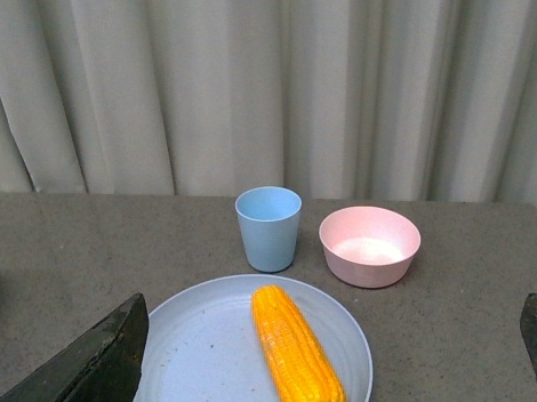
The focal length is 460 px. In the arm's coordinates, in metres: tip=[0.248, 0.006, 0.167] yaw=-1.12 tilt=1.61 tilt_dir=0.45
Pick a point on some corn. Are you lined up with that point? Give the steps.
Corn: at (297, 358)
Going straight down, the gripper lands: below the picture
Offset right in the picture: about -0.006 m
Offset up in the picture: about 0.197 m
Picture right, in the arm's axes = (cos(yaw), sin(yaw)) = (cos(-1.12), sin(-1.12)) = (0.436, -0.900)
Picture up, in the arm's axes = (-sin(yaw), cos(yaw)) = (0.900, 0.436)
Move = offset right * picture right + offset up * picture up = -0.006 * (0.436, -0.900) + 0.197 * (0.900, 0.436) = (0.175, 0.091) m
Goal = tip + move = (0.248, 0.006) + (0.175, 0.091) = (0.423, 0.097) m
Length of the move = sqrt(0.175^2 + 0.091^2) = 0.197 m
Lined up (within 0.02 m)? 0.197 >= 0.02, so no
